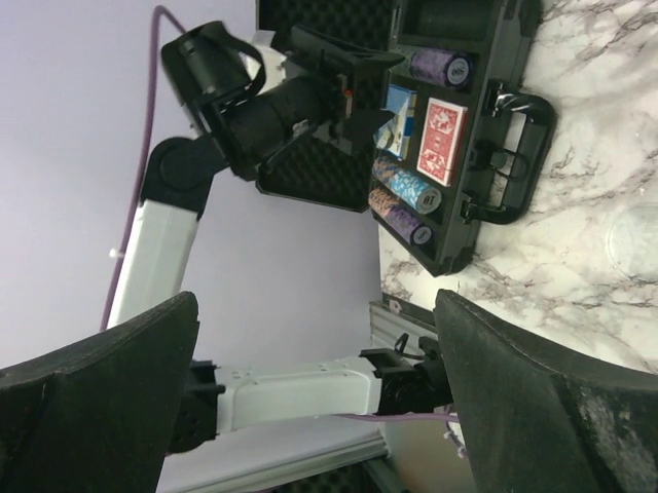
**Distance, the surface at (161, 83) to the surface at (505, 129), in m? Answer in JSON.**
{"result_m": 0.552}

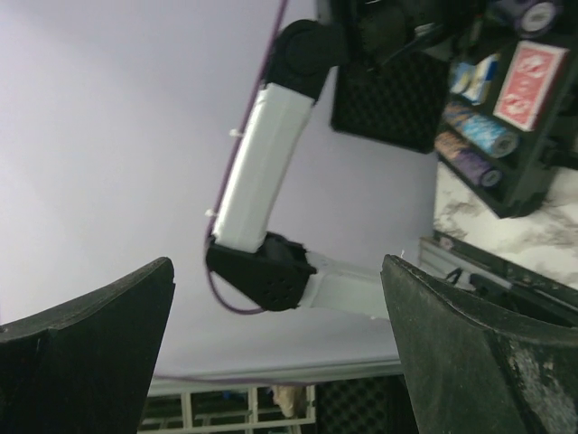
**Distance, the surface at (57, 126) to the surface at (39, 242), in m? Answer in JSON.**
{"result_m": 0.238}

